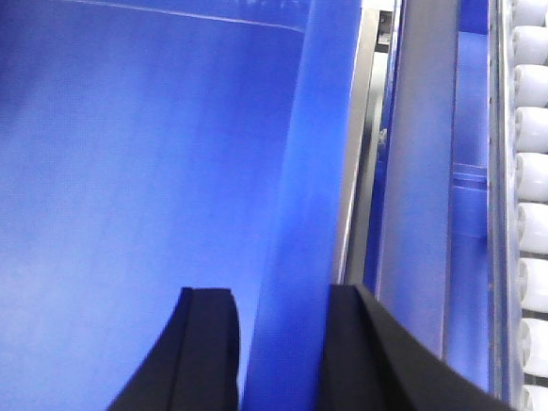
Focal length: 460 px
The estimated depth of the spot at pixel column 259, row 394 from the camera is 91 mm.
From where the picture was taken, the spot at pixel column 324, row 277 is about 110 mm away.
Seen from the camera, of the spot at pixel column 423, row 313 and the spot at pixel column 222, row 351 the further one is the spot at pixel column 423, row 313.
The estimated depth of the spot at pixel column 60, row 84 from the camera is 305 mm.
